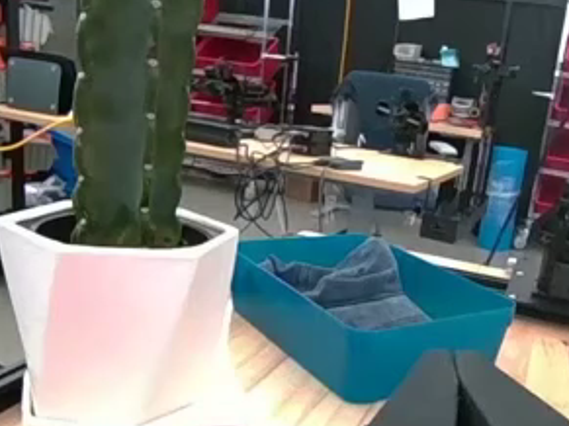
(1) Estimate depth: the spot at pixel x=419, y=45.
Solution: From the lens, the spot at pixel x=419, y=45 is about 485.3 centimeters away.
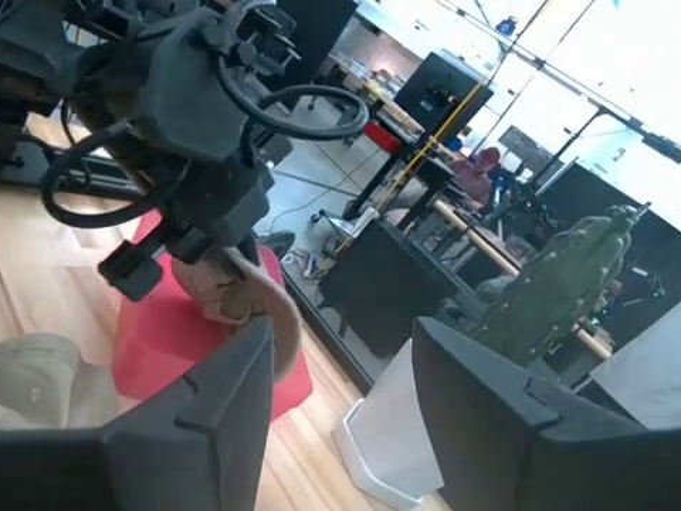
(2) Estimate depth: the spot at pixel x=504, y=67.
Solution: From the lens, the spot at pixel x=504, y=67 is about 448.4 centimeters away.
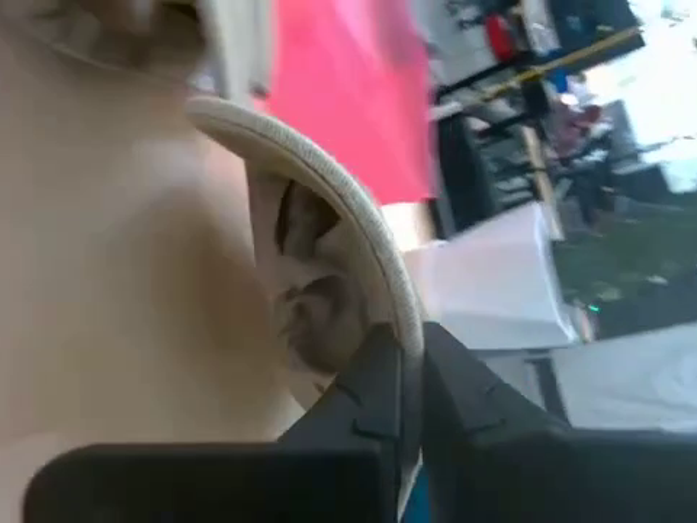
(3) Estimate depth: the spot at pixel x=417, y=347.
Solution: From the lens, the spot at pixel x=417, y=347 is about 9.0 centimeters away.
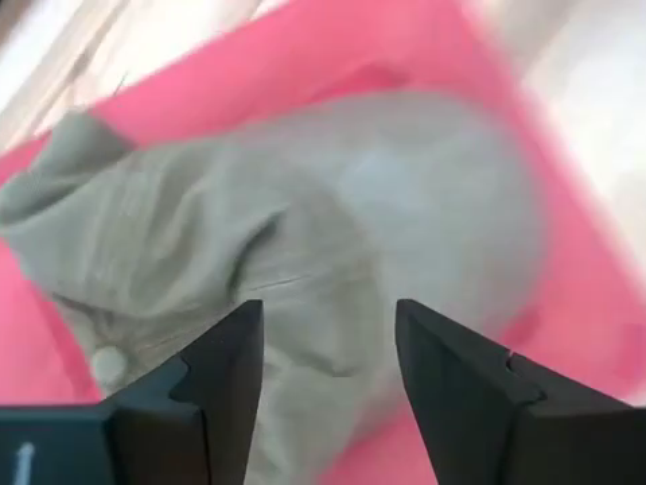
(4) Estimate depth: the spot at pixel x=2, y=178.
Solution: From the lens, the spot at pixel x=2, y=178 is about 23.9 centimeters away.
